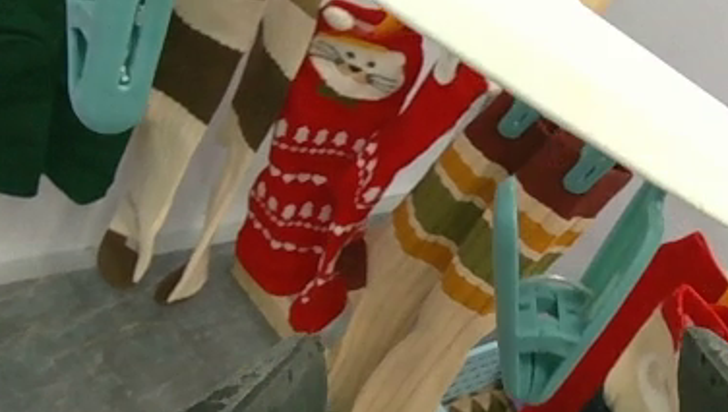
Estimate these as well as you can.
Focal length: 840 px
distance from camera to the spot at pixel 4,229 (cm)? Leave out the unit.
67.9

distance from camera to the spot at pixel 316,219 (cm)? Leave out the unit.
65.5

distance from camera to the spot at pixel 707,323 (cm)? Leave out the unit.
27.9

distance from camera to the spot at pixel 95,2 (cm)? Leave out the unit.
18.5

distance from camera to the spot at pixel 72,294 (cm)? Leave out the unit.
69.4

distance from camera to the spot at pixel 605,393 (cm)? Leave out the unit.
32.0

